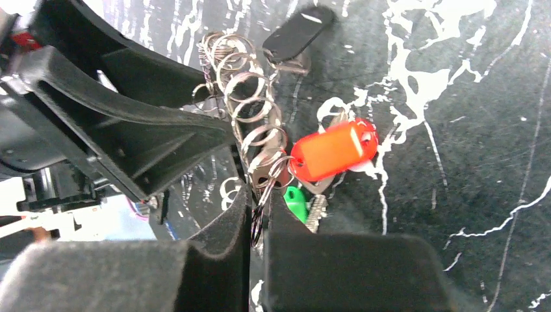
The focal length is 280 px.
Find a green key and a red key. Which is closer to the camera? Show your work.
Green key: at (295, 199), depth ≈ 19.4 cm
Red key: at (331, 151), depth ≈ 14.0 cm
Comparison: 14.0 < 19.4
Closer: red key
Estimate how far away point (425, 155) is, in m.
0.133
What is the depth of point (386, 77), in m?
0.142
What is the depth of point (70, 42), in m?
0.170
